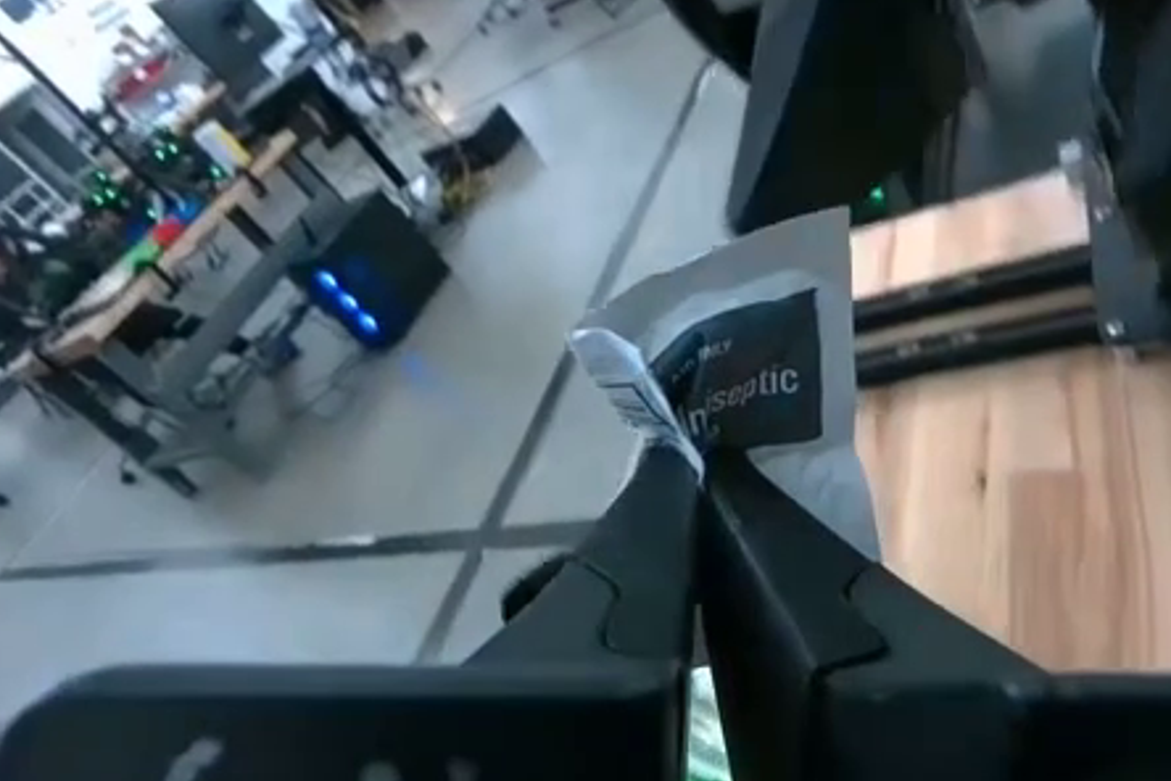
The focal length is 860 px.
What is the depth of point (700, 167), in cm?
312.5
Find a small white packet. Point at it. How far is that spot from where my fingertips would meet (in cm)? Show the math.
Where the fingertips would meet: pixel (711, 497), depth ≈ 11.0 cm
Small white packet: pixel (718, 349), depth ≈ 10.4 cm
Ahead = object depth − fingertip depth = 10.4 − 11.0 = -0.6 cm
Right of the fingertips ≈ 0.0 cm
Down from the fingertips ≈ -1.9 cm
Straight-line distance = √(ahead² + right² + down²) = √((-0.6)² + 0.0² + (-1.9)²) = 2.0 cm
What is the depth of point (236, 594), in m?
2.811
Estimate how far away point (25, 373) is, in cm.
315.3
